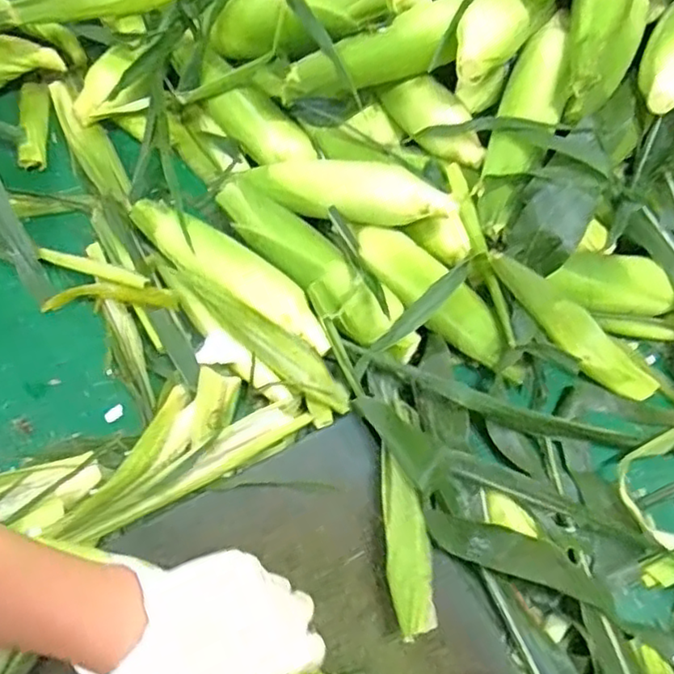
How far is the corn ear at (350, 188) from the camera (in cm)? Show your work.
Endpoints: (242, 174), (457, 206)
Physical span ≈ 20.1 cm
Span in pixels = √((457 − 242)² + (206 − 174)²) = 217 px
Focal length ≈ 650 px
Depth = focal length × physical span / span in pixels = 650 × 20.1 / 217 = 60.2 cm
